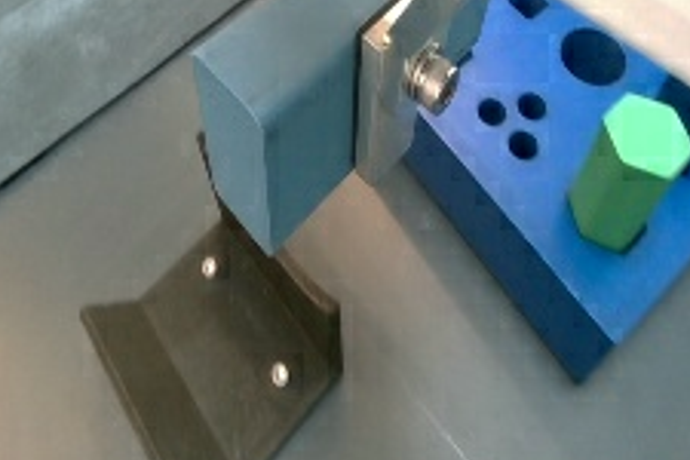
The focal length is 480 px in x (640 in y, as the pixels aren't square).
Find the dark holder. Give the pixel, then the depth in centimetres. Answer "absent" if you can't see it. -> (219, 369), 29.4 centimeters
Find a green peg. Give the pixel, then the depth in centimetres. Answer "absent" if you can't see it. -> (639, 167), 22.5 centimeters
